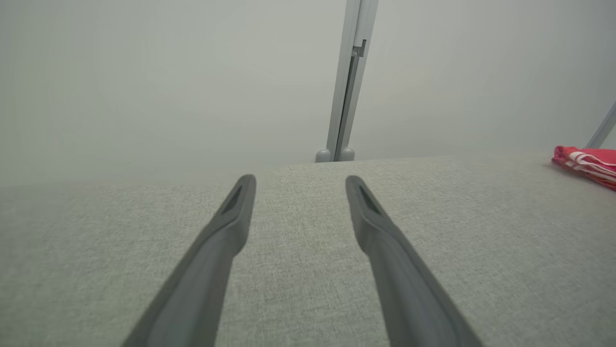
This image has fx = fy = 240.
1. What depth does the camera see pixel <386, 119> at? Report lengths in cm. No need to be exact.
63 centimeters
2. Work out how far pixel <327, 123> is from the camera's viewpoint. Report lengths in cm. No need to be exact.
59 centimeters
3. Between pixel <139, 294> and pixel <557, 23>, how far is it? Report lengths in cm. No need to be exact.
100 centimeters
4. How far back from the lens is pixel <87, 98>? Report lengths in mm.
440 millimeters
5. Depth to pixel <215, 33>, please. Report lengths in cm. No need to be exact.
44 centimeters
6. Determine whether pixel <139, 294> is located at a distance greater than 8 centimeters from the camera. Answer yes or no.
Yes
